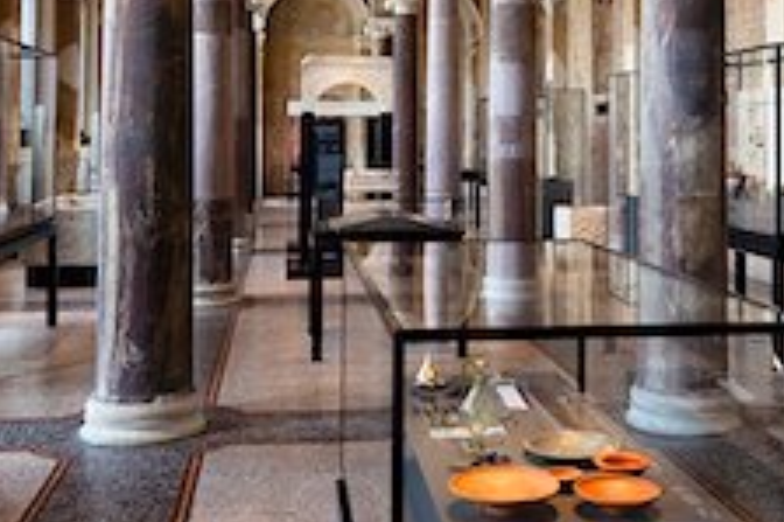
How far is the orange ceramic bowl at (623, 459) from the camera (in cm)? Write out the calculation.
Edges: (594, 459), (651, 465)
Real span ≈ 17.4 cm
Span in the image = √((651 - 594)² + (465 - 459)²) = 57 px
Focal length ≈ 1220 px
Depth = focal length · real span / span in the image = 1220 · 17.4 / 57 = 372.4 cm
